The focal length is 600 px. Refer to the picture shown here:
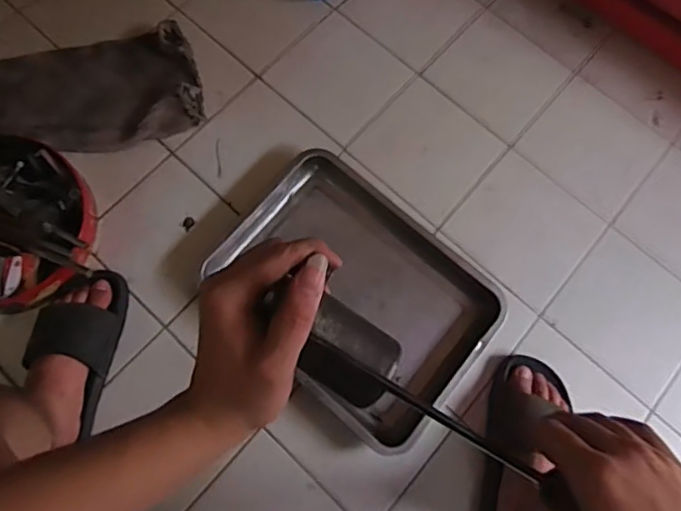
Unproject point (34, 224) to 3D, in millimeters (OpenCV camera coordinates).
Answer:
(-411, -43, 776)

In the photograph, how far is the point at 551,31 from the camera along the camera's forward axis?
3.405 ft

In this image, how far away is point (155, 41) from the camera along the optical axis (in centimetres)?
94.5

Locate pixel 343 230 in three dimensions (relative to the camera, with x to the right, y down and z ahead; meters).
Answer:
(0.002, -0.043, 0.934)

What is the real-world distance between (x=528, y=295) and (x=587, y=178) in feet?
0.751

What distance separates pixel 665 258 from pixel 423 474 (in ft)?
1.659

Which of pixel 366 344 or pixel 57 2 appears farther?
pixel 57 2

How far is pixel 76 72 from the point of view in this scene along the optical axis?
92.9cm

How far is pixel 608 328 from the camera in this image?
951 millimetres

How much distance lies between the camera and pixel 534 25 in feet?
3.421

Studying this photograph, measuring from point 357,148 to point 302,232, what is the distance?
0.168 m

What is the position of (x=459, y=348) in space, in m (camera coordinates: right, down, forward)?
(0.165, 0.125, 0.878)

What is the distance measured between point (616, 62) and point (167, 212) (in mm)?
831

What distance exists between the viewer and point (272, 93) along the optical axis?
0.976m

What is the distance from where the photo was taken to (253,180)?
0.942 metres

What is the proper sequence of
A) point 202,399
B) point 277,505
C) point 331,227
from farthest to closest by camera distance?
1. point 331,227
2. point 277,505
3. point 202,399

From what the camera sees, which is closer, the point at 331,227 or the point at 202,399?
the point at 202,399

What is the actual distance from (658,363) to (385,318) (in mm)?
413

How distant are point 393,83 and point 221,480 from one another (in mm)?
664

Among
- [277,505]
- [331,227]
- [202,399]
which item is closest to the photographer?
[202,399]

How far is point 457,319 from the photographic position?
0.894 meters

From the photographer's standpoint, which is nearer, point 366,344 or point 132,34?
point 366,344

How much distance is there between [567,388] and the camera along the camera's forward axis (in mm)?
901
